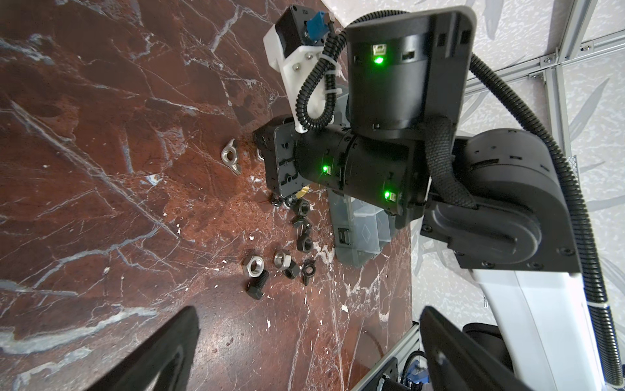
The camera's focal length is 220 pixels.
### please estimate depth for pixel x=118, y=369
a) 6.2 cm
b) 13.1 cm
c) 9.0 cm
a

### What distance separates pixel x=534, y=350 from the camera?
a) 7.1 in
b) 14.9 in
a

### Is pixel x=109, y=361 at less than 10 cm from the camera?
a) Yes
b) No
b

